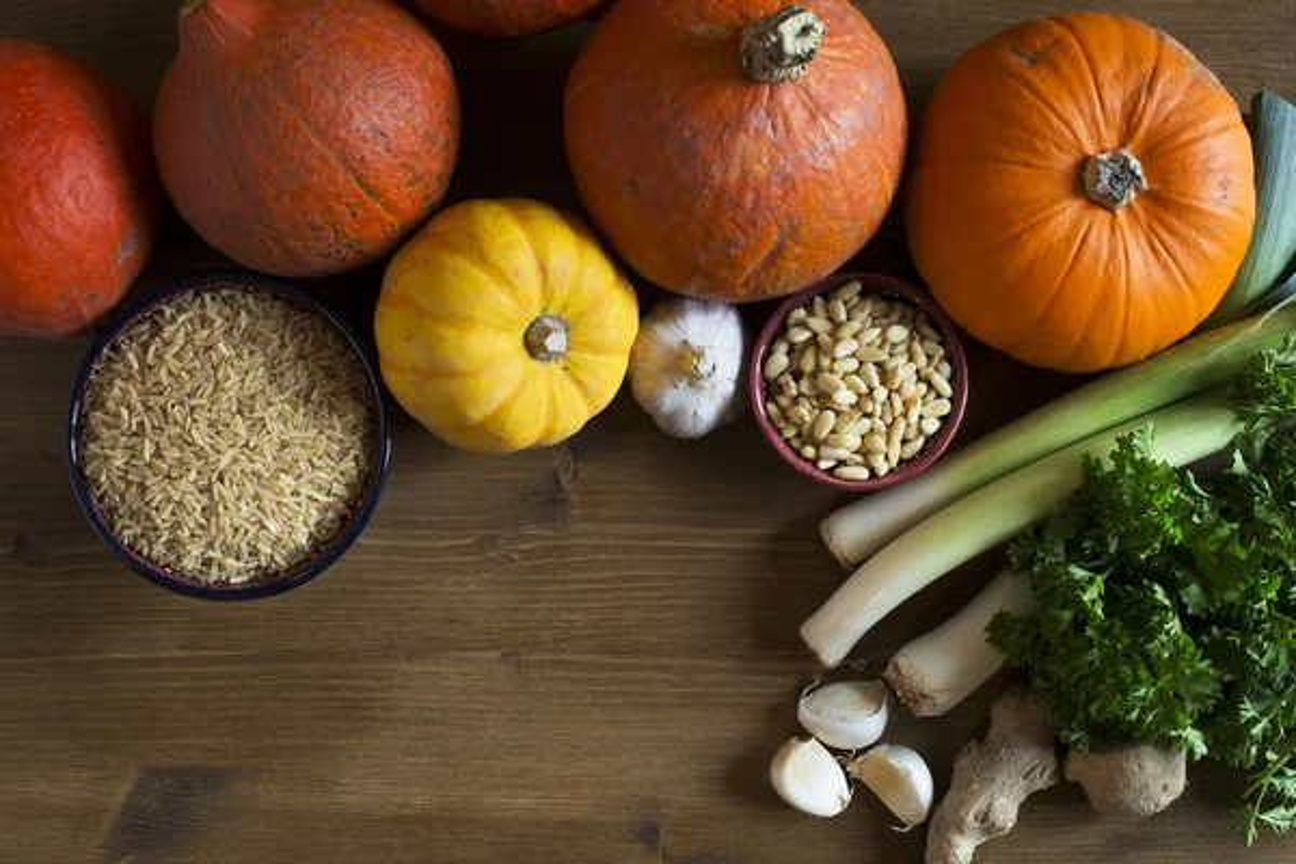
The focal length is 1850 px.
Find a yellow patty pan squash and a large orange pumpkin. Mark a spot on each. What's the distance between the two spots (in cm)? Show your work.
Yellow patty pan squash: pixel (504, 327), depth ≈ 73.1 cm
Large orange pumpkin: pixel (1081, 193), depth ≈ 73.1 cm
Gap across the image ≈ 23.4 cm
Depth gap = 73.1 - 73.1 = 0.0 cm
Distance = √(gap across the image² + depth gap²) = √(23.4² + 0.0²) = 23.4 cm
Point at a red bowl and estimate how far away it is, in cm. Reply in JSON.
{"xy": [869, 290], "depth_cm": 79.8}
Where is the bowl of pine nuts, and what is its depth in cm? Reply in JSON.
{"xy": [858, 381], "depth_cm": 78.1}
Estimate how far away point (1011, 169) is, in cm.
73.1
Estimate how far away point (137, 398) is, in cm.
75.6
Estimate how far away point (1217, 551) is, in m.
0.74
